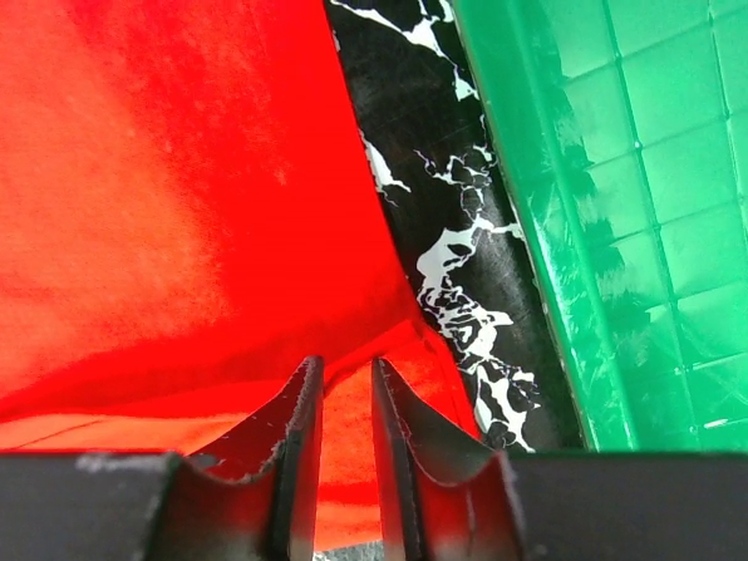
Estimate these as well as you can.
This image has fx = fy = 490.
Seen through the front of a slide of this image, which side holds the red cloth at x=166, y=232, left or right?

left

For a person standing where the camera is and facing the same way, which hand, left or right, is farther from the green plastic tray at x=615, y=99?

left

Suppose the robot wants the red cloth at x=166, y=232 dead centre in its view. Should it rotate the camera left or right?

left

